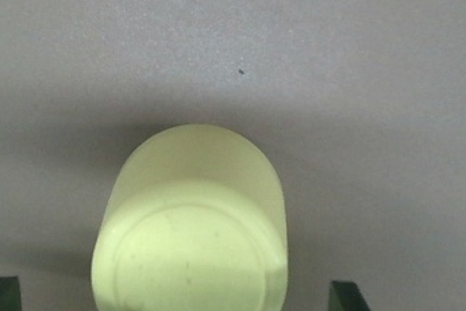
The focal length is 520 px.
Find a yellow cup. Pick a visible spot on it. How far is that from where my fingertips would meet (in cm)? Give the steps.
Where the fingertips would meet: pixel (179, 294), depth ≈ 16.4 cm
Yellow cup: pixel (191, 256), depth ≈ 14.6 cm
Forward = object depth - fingertip depth = 14.6 - 16.4 = -1.8 cm
Right of the fingertips ≈ 0.4 cm
Down from the fingertips ≈ -1.7 cm
Straight-line distance = sqrt(forward^2 + right^2 + down^2) = sqrt((-1.8)^2 + 0.4^2 + (-1.7)^2) = 2.5 cm
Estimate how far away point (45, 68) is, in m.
0.228
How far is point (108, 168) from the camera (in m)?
0.230
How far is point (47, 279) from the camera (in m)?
0.231
